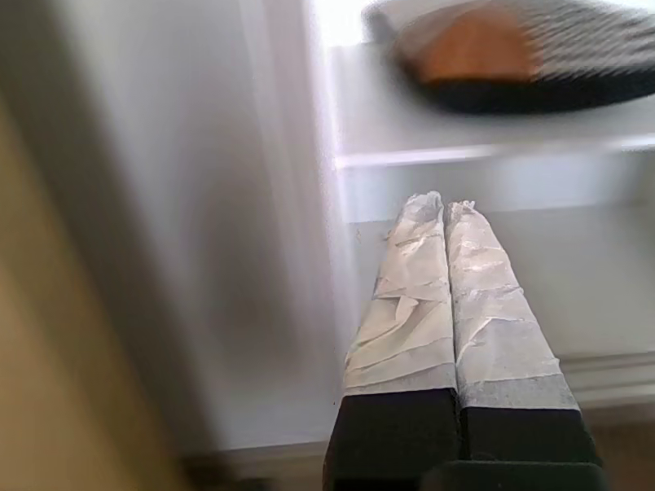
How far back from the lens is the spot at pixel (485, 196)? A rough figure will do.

Roughly 120 cm

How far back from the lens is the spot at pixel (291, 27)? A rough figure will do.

Roughly 46 cm

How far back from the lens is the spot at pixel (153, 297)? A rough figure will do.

Roughly 61 cm

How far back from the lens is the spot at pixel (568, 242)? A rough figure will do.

Roughly 113 cm

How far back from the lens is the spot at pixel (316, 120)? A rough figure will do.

Roughly 52 cm

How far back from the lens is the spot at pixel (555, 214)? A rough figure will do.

Roughly 121 cm

